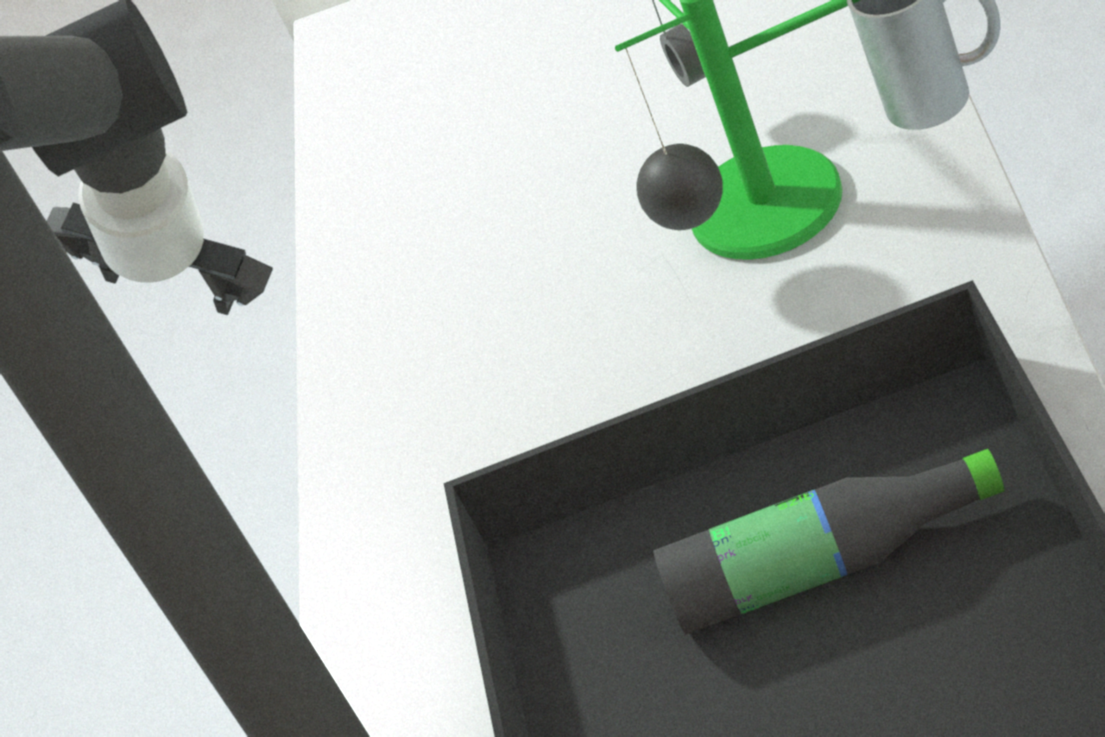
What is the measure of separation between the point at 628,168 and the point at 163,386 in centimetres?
155.3

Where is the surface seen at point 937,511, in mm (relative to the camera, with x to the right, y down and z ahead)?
(253, 94, 1248)

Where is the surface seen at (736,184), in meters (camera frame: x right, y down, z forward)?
(0.153, -0.153, 1.573)

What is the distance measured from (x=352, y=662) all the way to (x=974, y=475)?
46.2cm

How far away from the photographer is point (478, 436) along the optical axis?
58.62 inches

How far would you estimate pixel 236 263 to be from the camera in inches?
47.40

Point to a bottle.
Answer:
[811,538]

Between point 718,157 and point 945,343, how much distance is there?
0.35m

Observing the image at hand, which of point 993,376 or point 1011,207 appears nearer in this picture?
point 993,376

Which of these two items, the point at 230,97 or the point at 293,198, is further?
the point at 230,97

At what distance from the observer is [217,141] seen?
3.48 m

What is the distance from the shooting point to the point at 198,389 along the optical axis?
3000mm

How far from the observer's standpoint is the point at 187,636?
0.97 meters

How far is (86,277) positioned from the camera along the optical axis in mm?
3315

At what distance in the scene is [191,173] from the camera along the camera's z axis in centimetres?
343.1

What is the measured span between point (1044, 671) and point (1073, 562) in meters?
0.09

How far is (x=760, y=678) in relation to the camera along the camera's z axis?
48.86 inches

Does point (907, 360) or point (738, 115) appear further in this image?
point (738, 115)
